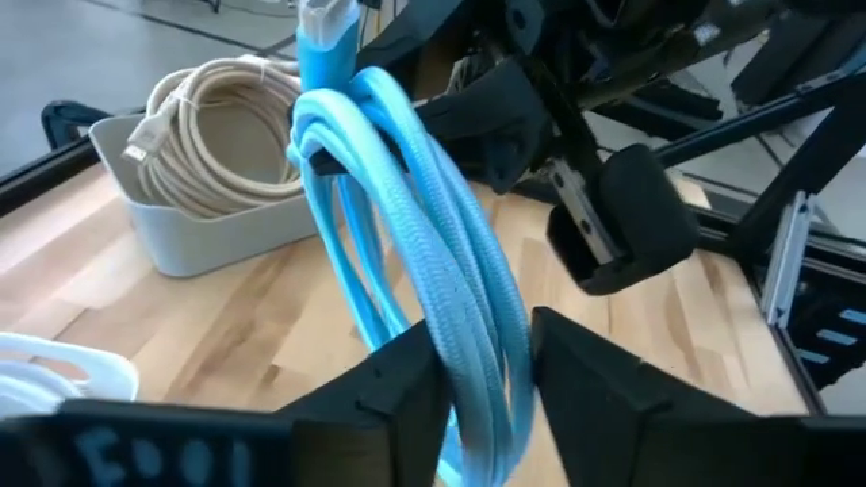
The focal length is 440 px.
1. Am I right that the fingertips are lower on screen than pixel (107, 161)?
Yes.
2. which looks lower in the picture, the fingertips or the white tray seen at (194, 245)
The fingertips.
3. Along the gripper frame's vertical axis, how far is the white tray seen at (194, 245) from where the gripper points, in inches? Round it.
2 down
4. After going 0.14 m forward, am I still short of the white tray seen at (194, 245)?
Yes.
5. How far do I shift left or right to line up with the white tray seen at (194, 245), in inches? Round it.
8 left
